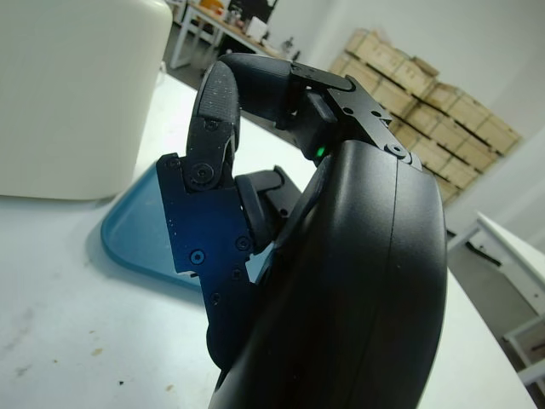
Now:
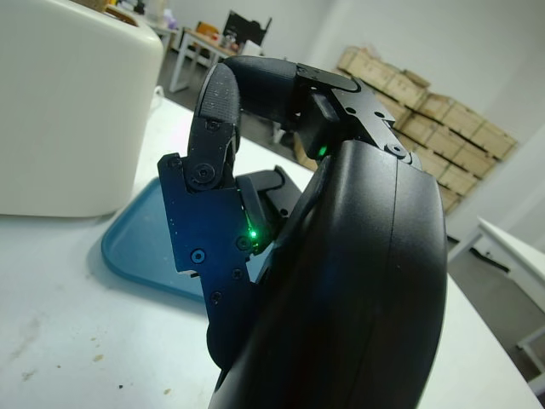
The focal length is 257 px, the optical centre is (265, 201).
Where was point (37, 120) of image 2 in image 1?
[31, 93]
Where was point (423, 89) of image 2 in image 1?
[431, 77]
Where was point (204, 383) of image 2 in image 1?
[207, 378]
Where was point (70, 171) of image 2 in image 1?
[67, 151]
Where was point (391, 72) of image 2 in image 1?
[400, 58]
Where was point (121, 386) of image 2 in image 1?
[121, 382]
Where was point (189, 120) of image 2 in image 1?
[190, 102]
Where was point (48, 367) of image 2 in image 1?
[44, 362]
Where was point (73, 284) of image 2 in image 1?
[70, 272]
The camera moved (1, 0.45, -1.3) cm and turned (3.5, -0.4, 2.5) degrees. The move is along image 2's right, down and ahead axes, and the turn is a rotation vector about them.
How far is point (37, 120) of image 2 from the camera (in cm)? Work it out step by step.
Same point in image 1: (31, 93)
Lens distortion: small
Without the rotation = (31, 93) rotated by (-3.5, 0.4, -2.5) degrees = (35, 122)
Shift in x = 35 - 37 = -2 px, too small to triangulate
Depth by eye ≈ 16.4 cm
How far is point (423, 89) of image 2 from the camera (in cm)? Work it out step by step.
Same point in image 1: (431, 77)
Lens distortion: small
Without the rotation = (431, 77) rotated by (-3.5, 0.4, -2.5) degrees = (424, 88)
Shift in x = 424 - 423 = 1 px, too small to triangulate
Depth by eye ≈ 279.4 cm
